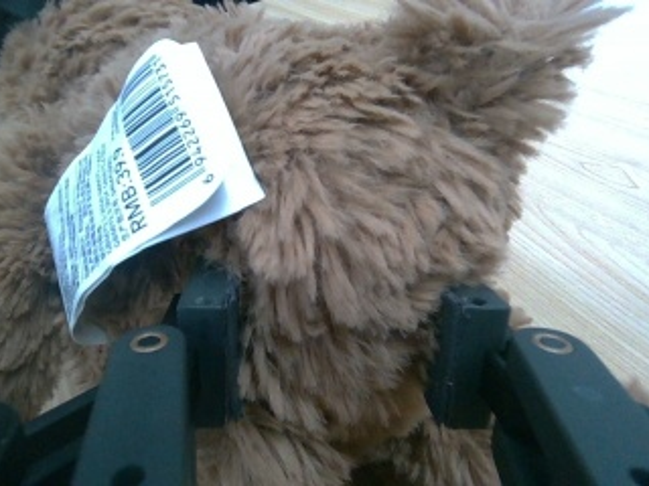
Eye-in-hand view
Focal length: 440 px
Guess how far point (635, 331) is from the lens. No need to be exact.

Roughly 20 cm.

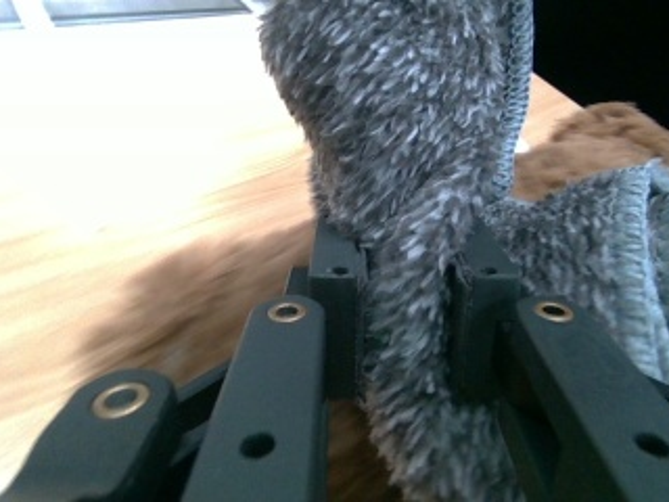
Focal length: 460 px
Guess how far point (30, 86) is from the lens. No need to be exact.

Roughly 32 cm.

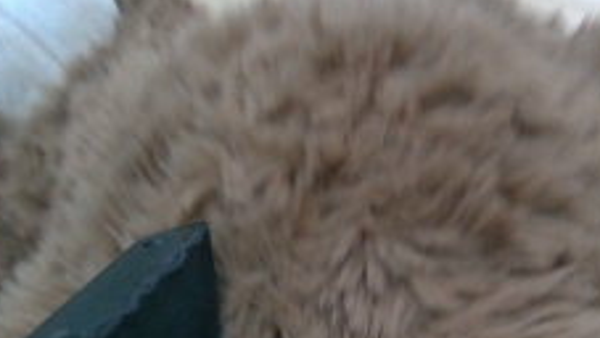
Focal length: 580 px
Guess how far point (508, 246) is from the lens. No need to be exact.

Roughly 9 cm.

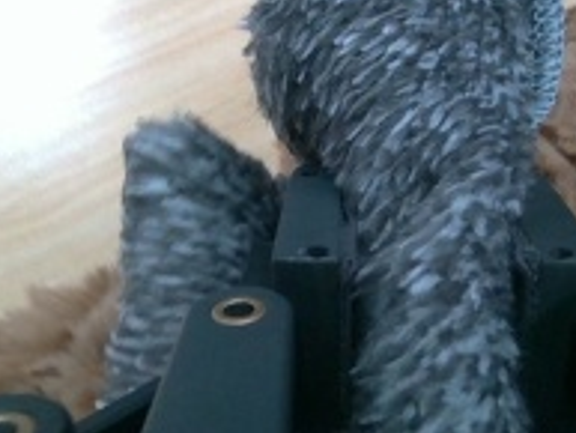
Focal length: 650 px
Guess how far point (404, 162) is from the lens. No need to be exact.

Roughly 9 cm.

